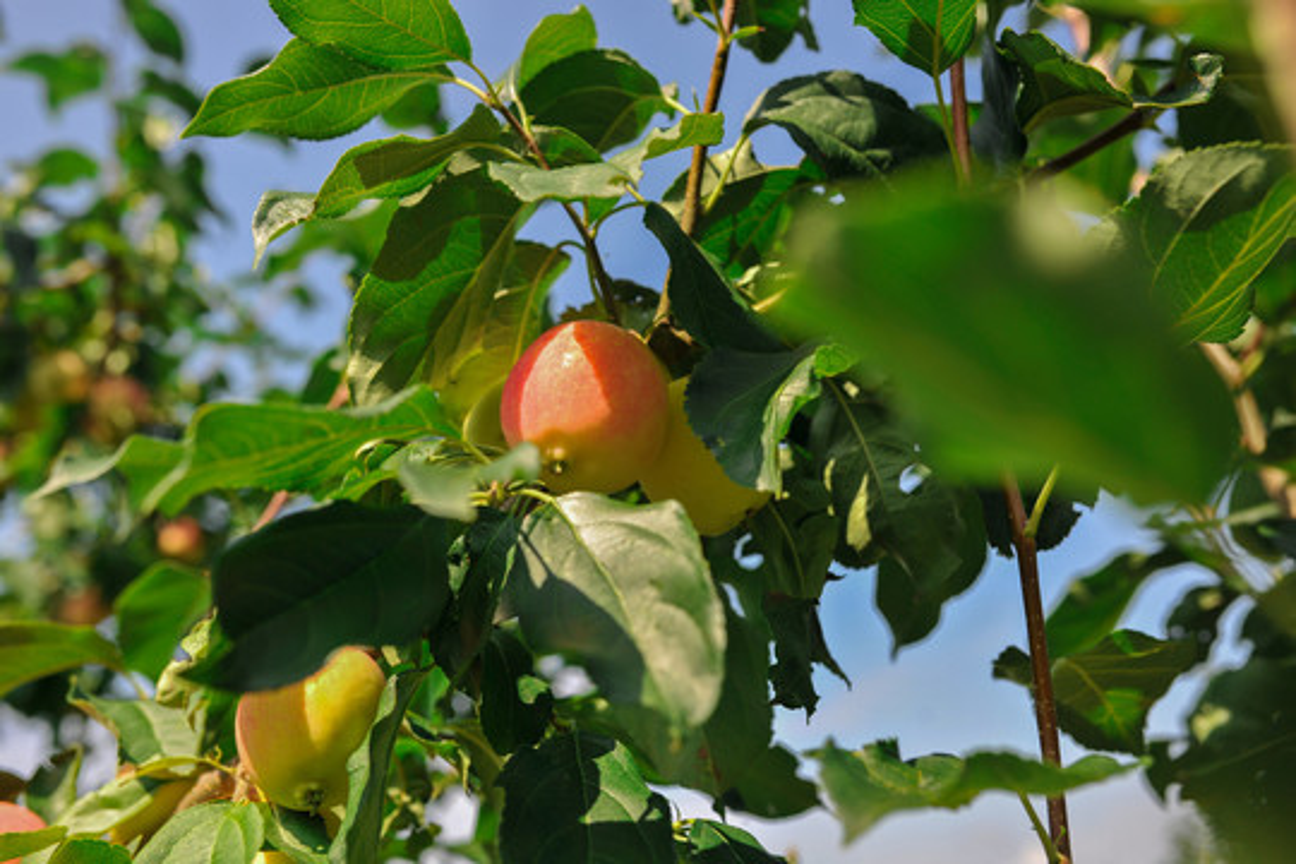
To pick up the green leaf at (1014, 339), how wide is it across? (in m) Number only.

0.044

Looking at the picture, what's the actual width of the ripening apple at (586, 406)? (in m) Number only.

0.050

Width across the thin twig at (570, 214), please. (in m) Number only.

0.004

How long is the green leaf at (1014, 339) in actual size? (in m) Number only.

0.079

